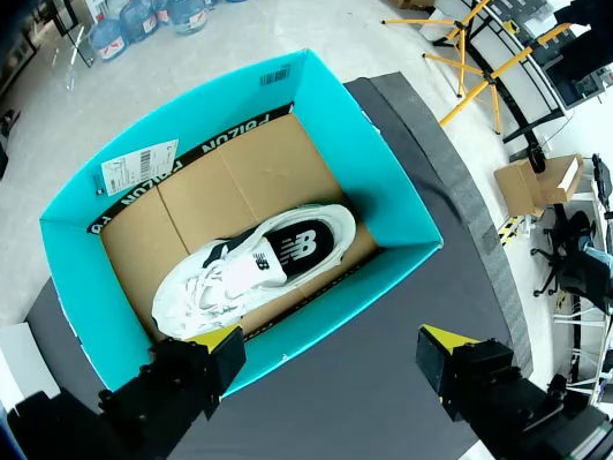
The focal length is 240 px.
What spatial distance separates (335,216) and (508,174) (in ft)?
5.901

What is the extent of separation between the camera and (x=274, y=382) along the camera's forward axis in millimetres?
326

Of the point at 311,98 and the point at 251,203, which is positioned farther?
the point at 251,203

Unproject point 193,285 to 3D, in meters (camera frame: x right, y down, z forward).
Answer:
(-0.131, 0.061, 0.250)

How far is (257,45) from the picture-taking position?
1259mm

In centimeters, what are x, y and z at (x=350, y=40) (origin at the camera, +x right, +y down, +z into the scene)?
(28.2, -141.7, 137.8)

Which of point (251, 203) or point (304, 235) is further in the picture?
point (251, 203)

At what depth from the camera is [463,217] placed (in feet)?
1.380

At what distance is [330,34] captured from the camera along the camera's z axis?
1.361 meters

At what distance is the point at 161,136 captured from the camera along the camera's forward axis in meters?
0.239

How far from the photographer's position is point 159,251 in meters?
0.320

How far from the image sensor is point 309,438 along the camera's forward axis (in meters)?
0.316

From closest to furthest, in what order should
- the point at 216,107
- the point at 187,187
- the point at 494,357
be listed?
the point at 494,357 → the point at 216,107 → the point at 187,187

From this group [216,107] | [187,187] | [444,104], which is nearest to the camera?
[216,107]

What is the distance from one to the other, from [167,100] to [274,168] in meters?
1.294

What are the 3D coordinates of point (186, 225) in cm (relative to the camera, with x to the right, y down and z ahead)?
(-18.2, -0.8, 33.3)

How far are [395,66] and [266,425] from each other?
2.026m

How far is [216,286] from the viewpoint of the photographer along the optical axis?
247 mm

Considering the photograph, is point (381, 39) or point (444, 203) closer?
point (444, 203)

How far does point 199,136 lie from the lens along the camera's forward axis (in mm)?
293

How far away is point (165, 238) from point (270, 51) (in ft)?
4.962

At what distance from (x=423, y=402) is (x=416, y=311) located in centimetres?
21.2

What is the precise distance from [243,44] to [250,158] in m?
1.495
